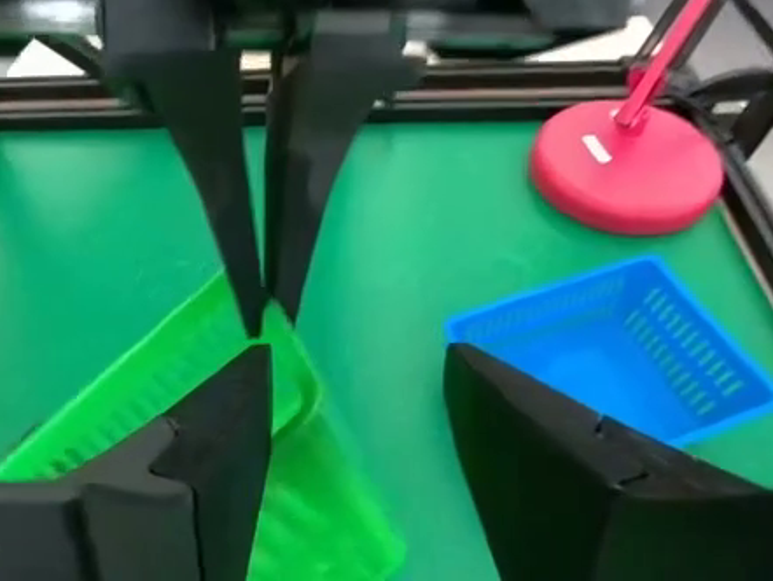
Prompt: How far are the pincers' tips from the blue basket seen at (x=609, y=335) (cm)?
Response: 35.0

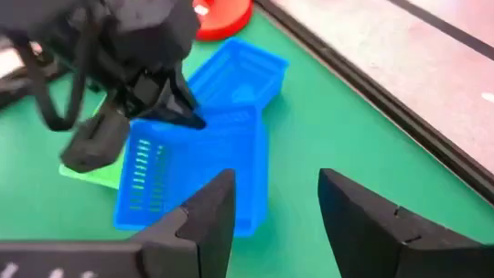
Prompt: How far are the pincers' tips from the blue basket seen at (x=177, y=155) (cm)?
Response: 27.5

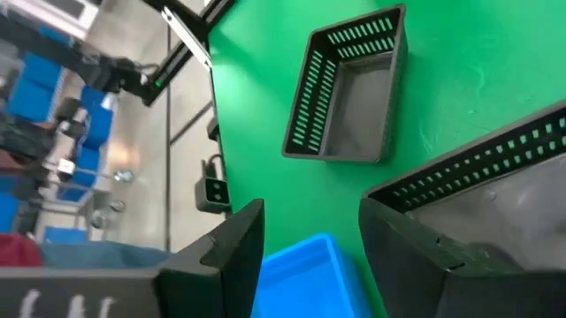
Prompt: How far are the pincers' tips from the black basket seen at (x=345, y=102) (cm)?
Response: 25.6

